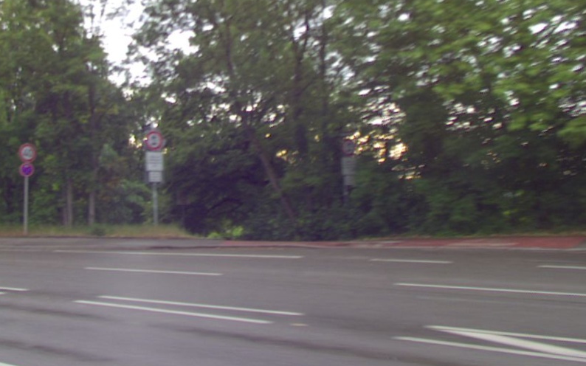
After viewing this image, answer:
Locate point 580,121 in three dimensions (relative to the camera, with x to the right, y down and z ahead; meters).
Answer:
(6.39, -1.36, 18.33)

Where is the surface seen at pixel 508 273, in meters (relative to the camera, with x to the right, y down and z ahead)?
(3.32, 1.39, 12.57)

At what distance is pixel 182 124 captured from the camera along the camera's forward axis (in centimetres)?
3216

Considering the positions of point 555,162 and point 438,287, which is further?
point 555,162

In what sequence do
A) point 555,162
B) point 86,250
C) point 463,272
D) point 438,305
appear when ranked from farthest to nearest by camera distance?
1. point 555,162
2. point 86,250
3. point 463,272
4. point 438,305

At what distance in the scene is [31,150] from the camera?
75.2 ft

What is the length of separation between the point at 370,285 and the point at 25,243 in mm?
12431

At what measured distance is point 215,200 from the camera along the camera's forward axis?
2927 cm

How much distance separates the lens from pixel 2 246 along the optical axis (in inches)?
765

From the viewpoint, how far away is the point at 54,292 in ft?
32.7

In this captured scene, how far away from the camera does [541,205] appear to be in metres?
22.6

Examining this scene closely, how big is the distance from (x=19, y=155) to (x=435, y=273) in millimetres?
18984

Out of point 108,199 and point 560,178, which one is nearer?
point 560,178

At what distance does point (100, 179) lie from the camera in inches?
999

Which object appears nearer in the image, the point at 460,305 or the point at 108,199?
the point at 460,305

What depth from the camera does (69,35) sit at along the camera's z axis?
25.1m

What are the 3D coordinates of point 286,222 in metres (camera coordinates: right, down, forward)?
(-0.30, 1.31, 25.62)

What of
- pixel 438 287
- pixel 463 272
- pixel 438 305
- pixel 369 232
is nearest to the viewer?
pixel 438 305

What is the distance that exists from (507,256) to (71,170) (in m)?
14.1

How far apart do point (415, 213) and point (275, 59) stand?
20.1ft

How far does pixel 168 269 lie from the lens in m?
13.5

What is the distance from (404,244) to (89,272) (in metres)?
8.52

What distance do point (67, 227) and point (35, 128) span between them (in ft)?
13.5
